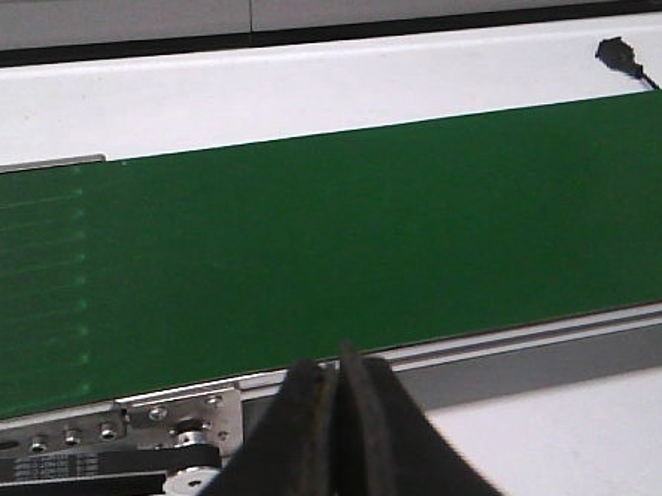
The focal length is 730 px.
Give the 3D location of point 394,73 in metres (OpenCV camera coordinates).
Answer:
(0.050, -0.137, 0.575)

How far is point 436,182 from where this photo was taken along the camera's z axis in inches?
15.96

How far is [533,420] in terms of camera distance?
0.393 metres

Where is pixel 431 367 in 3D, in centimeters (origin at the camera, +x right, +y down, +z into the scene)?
(4.9, 5.8, 35.7)

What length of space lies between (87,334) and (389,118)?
0.290m

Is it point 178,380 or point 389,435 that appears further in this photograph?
point 178,380

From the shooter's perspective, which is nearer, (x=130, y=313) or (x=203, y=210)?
(x=130, y=313)

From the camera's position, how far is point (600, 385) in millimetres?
408

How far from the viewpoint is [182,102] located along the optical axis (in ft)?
1.781

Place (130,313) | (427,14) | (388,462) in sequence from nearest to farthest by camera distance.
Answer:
(388,462), (130,313), (427,14)

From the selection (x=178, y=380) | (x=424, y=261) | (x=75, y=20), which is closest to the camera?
(x=178, y=380)

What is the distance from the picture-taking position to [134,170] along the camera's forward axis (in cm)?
40.3

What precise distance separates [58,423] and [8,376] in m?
0.033

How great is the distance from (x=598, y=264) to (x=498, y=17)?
329mm

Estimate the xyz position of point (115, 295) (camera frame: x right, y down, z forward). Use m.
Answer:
(-0.103, 0.023, 0.350)

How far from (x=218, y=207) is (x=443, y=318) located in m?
0.132

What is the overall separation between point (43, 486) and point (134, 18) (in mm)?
366

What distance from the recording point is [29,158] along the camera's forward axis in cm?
49.9

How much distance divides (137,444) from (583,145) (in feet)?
0.967

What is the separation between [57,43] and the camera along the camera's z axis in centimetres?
56.2

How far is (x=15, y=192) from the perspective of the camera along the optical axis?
38.9 centimetres

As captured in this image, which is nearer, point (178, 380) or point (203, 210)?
point (178, 380)

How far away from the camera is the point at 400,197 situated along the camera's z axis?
39.8cm
